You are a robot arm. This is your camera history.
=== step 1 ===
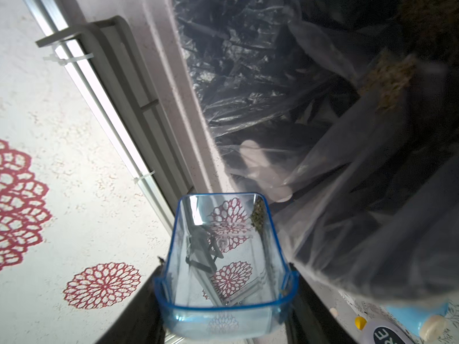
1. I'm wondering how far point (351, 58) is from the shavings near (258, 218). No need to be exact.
Straight line: 0.14 metres.
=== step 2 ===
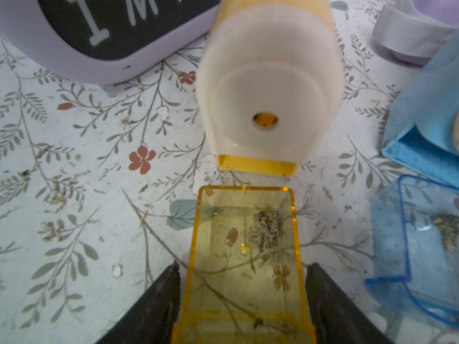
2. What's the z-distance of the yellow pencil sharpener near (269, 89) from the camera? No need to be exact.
Its depth is about 0.05 metres.
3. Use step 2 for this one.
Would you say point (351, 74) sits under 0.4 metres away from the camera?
yes
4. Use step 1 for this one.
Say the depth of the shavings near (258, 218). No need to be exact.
Depth: 0.12 metres.
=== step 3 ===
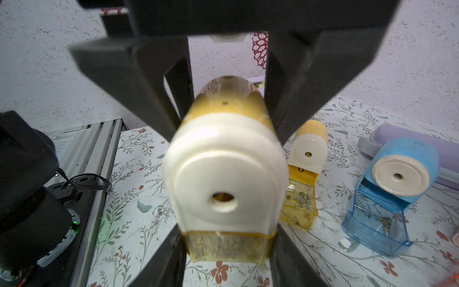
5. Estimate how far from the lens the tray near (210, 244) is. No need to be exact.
That's 0.08 metres.
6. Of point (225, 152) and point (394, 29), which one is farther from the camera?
The farther one is point (394, 29).
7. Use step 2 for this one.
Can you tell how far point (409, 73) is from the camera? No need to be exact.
About 0.16 metres.
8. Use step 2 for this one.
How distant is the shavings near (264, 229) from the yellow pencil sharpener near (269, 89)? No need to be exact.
I get 0.08 metres.
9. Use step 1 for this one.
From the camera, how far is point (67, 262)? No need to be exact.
Point (67, 262) sits about 0.42 metres away.
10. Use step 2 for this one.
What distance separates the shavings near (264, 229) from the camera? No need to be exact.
Roughly 0.11 metres from the viewpoint.
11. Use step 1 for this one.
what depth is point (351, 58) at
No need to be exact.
That's 0.15 metres.
